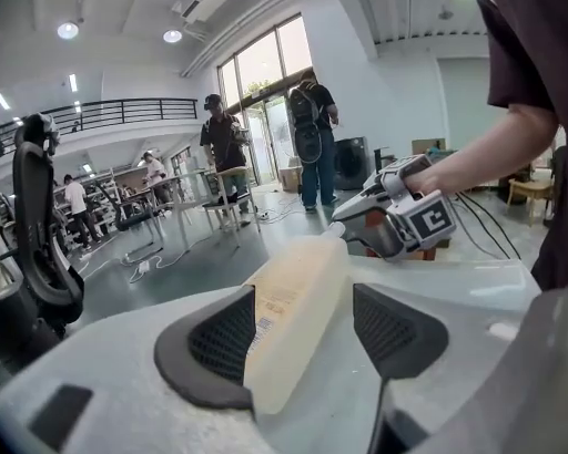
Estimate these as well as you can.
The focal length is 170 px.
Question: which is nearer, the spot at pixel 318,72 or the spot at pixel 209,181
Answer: spot at pixel 209,181

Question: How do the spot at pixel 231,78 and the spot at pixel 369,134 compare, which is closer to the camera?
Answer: spot at pixel 369,134

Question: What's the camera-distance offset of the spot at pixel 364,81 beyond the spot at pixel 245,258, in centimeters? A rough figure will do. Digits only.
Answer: 84

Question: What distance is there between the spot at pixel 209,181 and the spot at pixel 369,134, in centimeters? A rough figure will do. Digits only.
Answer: 289

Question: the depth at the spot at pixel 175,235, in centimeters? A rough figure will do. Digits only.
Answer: 225

